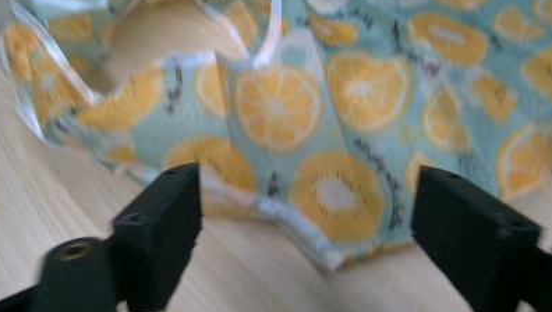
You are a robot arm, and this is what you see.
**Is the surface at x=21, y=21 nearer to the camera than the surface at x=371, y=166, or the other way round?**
The surface at x=371, y=166

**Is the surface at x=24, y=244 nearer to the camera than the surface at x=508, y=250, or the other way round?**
The surface at x=508, y=250

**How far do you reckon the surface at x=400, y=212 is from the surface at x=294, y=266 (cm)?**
6.1 cm

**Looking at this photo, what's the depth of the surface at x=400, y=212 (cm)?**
15.6 cm

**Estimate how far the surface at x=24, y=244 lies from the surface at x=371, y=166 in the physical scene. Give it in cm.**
19.4 cm

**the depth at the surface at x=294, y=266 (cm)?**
15.4 cm

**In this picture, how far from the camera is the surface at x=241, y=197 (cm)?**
15.8 cm

